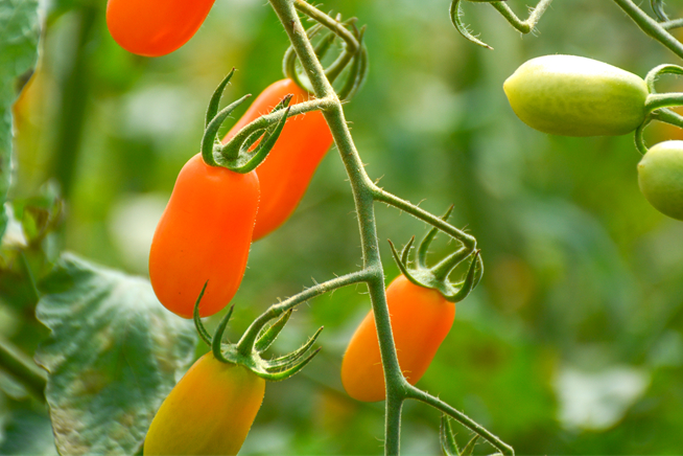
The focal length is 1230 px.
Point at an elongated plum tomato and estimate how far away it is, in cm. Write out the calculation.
Location: (204, 237)
Edge pixels: (181, 315), (225, 168)
Size in pixels = √((225 − 181)² + (315 − 168)²) = 153 px
Actual size ≈ 4.1 cm
Depth = focal length × actual size ÷ size in pixels = 1230 × 4.1 ÷ 153 = 33.0 cm
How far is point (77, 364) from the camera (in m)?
0.36
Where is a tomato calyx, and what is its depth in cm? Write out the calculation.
Location: (257, 346)
Edge pixels: (194, 325), (309, 361)
Size in pixels = √((309 − 194)² + (361 − 325)²) = 121 px
Actual size ≈ 3.2 cm
Depth = focal length × actual size ÷ size in pixels = 1230 × 3.2 ÷ 121 = 32.5 cm
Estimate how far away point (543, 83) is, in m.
0.32
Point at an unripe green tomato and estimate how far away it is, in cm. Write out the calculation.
Location: (576, 96)
Edge pixels: (503, 87), (643, 105)
Size in pixels = √((643 − 503)² + (105 − 87)²) = 141 px
Actual size ≈ 3.7 cm
Depth = focal length × actual size ÷ size in pixels = 1230 × 3.7 ÷ 141 = 32.3 cm
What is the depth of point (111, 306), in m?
0.38
